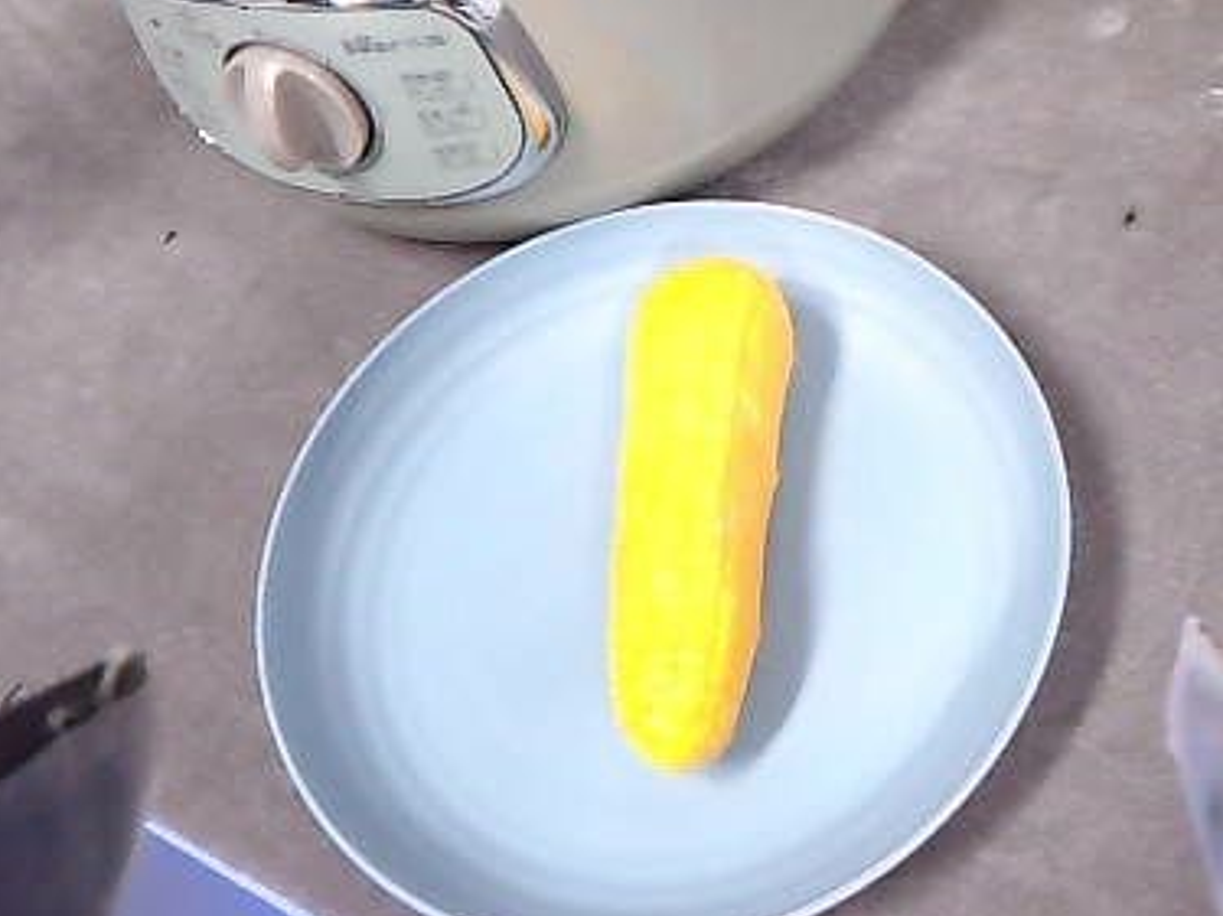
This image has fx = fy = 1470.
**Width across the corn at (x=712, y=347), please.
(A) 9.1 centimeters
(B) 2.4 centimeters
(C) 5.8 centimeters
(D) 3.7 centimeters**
(D)

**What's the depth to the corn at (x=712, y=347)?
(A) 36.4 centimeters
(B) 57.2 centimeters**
(A)

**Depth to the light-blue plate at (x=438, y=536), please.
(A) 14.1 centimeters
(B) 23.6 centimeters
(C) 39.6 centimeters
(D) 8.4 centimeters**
(C)

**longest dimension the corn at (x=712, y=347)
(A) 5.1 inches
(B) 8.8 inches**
(A)

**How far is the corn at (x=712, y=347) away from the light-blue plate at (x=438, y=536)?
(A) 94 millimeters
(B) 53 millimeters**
(A)

